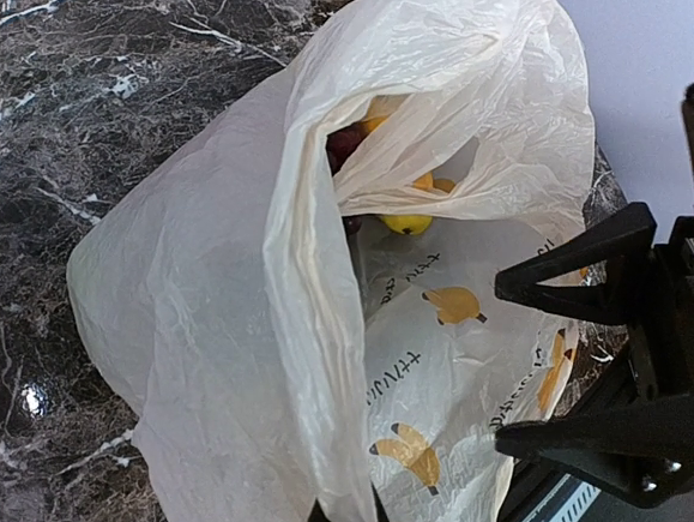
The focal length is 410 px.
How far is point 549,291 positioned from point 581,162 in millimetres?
90

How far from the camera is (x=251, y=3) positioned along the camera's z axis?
387 mm

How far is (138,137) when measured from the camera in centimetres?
29.2

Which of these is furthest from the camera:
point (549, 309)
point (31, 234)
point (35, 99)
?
point (35, 99)

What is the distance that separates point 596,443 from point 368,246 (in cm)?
25.2

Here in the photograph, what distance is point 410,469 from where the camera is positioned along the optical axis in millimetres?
209

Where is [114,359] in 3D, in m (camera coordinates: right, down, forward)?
(-0.145, 0.061, 0.224)

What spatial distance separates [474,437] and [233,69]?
0.363 meters

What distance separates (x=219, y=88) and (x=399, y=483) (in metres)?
0.341

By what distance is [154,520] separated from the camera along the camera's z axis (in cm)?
21.4

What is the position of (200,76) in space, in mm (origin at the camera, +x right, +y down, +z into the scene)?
(-132, -169, 333)

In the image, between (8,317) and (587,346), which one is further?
(587,346)

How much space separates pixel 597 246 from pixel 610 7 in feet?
2.398

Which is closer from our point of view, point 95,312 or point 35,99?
point 95,312

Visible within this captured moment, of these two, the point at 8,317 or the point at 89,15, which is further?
the point at 89,15

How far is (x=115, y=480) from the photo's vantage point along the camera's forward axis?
0.698 feet

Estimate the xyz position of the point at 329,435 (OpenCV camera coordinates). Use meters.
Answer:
(-0.004, 0.035, 0.078)

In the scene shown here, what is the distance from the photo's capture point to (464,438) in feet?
0.746

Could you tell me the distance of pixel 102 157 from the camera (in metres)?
0.274

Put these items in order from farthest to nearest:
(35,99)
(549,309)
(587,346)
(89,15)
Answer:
(587,346)
(89,15)
(35,99)
(549,309)

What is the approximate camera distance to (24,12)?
0.272 meters

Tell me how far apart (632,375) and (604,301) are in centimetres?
42.0

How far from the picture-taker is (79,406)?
8.61 inches
